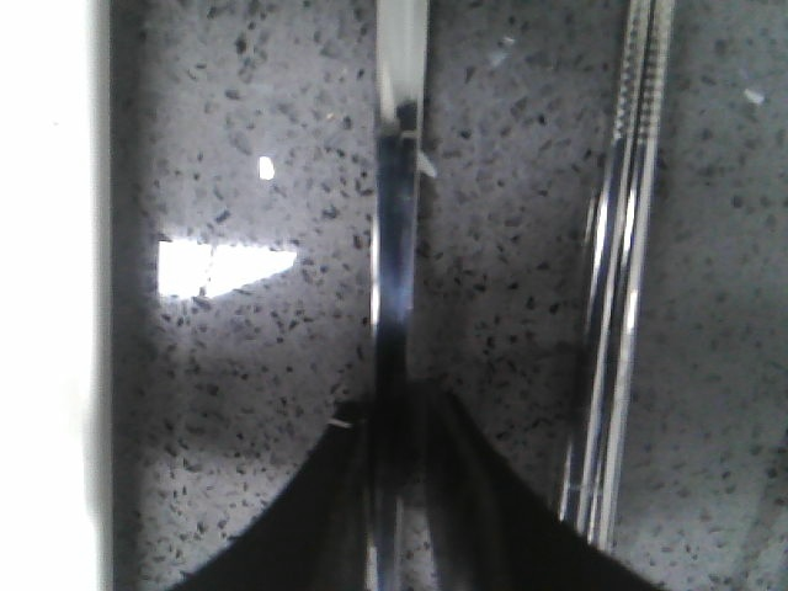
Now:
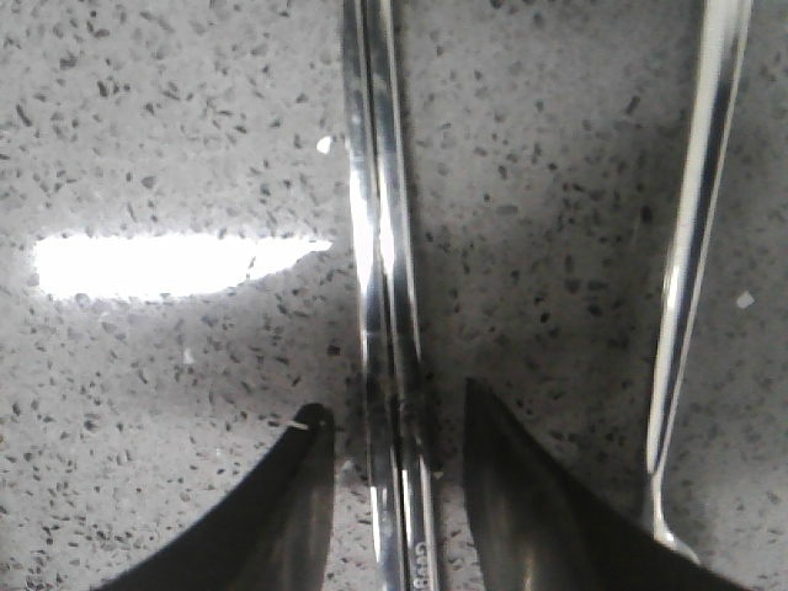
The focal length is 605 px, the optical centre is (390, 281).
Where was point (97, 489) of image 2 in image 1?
out of view
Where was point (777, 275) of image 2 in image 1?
out of view
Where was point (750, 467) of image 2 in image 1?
out of view
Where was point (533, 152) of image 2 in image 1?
[744, 332]
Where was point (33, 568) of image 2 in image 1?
out of view
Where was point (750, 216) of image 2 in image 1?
out of view
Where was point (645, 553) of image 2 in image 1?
on the gripper
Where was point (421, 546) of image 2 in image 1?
out of view
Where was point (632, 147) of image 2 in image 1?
out of view
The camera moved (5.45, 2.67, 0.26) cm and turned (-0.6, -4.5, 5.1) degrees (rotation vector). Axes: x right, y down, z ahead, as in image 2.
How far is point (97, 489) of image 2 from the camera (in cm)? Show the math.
Match in image 1: out of view, so can't triangulate
Depth ≈ 13.5 cm
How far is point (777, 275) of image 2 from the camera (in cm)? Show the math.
Match in image 1: out of view, so can't triangulate
Depth ≈ 12.1 cm
